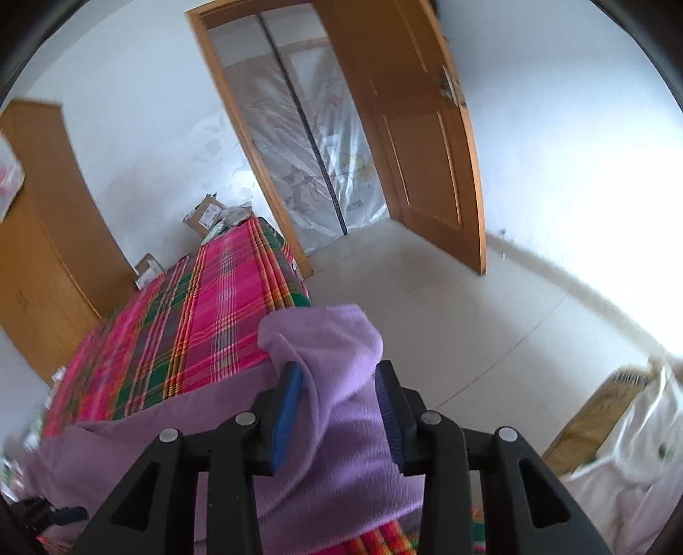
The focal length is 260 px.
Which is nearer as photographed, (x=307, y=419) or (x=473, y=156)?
(x=307, y=419)

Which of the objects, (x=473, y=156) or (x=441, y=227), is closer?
(x=473, y=156)

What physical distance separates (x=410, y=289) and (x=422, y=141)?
791 millimetres

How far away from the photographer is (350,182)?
6.180 feet

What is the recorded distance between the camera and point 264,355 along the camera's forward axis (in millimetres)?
224

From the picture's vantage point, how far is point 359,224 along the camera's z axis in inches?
81.57

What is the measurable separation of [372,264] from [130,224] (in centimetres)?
156.6

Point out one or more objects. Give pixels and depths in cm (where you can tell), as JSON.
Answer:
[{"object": "wooden wardrobe", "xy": [39, 239]}, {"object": "bed cover", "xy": [205, 308], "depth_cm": 34.2}, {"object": "open wooden door", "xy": [418, 141], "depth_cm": 114.4}]

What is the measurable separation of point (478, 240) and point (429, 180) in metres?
0.436

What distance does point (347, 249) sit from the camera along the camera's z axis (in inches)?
75.11

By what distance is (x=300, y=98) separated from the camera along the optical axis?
4.648ft

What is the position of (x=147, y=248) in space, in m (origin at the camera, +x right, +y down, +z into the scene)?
(-1.182, -0.302, 1.280)

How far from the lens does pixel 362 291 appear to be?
1.468m

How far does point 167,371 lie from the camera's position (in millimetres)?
256

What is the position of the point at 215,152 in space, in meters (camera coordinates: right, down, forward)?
(-0.695, -0.815, 1.189)

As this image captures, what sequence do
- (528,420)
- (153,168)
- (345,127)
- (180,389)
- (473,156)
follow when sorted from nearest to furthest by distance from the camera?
1. (180,389)
2. (528,420)
3. (473,156)
4. (153,168)
5. (345,127)

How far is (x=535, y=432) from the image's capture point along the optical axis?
59.2 cm

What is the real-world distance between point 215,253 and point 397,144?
4.375 ft
